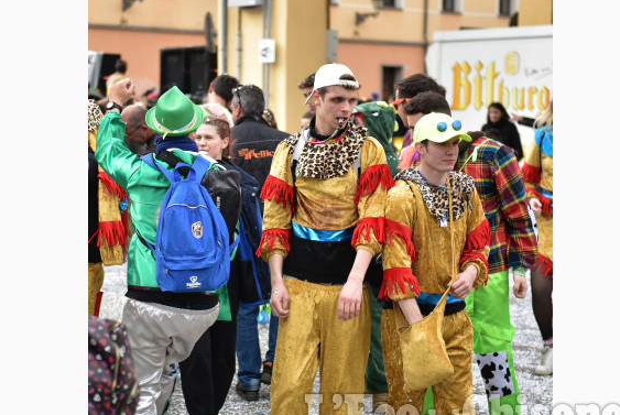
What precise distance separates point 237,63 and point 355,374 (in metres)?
9.55

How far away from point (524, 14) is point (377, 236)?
1598 cm

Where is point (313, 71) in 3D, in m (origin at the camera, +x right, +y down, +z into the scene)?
(0.04, -1.84, 12.55)

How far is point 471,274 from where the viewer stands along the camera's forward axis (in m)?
3.77

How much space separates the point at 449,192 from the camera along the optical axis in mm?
3762

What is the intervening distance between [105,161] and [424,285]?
142cm

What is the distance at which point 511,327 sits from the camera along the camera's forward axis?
4317 millimetres

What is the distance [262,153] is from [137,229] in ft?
7.10

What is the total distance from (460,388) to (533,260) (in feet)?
2.85

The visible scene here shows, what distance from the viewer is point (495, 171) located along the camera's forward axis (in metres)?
4.29

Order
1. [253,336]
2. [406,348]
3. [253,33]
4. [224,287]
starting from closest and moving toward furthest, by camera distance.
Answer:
1. [406,348]
2. [224,287]
3. [253,336]
4. [253,33]

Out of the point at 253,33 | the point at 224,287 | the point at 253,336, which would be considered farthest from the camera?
the point at 253,33

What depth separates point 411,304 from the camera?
3.65m

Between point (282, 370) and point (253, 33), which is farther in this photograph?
point (253, 33)

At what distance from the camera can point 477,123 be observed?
15.1m

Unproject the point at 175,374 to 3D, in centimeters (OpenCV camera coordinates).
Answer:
(-61, 76, 419)

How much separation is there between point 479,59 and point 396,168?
32.6ft

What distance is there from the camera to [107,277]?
31.3ft

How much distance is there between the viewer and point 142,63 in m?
31.7

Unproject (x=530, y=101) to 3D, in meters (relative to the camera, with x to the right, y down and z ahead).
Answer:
(3.40, -1.63, 14.29)

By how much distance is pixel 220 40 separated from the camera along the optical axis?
42.9ft

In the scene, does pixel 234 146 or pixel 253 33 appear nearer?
pixel 234 146

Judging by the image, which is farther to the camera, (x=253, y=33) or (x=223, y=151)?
(x=253, y=33)
